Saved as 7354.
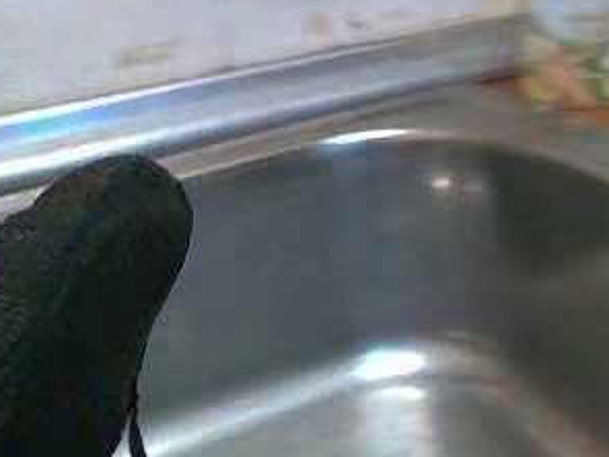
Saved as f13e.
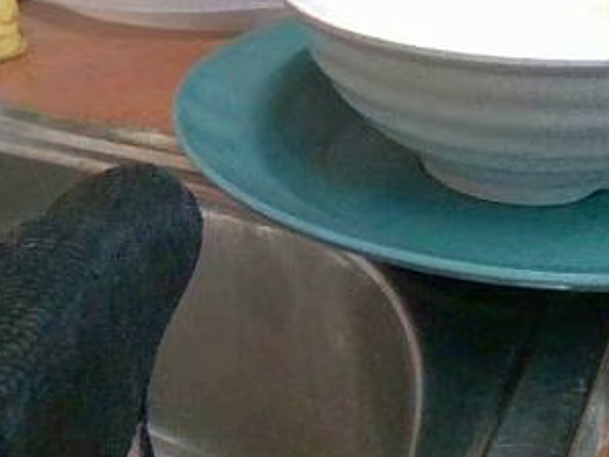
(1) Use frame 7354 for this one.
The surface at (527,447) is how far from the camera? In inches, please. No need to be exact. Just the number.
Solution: 17
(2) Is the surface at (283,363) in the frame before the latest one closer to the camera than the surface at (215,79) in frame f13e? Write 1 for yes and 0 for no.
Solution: 0
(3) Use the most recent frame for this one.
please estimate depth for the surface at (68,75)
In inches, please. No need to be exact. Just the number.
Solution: 17
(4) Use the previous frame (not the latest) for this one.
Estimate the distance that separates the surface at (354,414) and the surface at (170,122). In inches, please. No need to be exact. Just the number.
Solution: 7
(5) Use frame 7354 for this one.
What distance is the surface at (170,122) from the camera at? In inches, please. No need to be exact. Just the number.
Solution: 18
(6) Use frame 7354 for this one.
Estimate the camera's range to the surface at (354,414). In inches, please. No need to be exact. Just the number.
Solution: 18
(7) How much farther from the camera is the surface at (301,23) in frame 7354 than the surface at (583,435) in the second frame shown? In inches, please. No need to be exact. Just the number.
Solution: 12
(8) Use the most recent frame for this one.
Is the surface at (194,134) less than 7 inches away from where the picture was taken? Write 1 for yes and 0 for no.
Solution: 0
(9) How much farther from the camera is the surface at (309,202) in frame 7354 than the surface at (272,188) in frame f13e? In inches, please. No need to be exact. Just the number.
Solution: 8
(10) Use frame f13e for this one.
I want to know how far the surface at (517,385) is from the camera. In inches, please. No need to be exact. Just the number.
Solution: 8
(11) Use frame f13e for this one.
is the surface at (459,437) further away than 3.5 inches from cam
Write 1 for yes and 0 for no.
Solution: 1
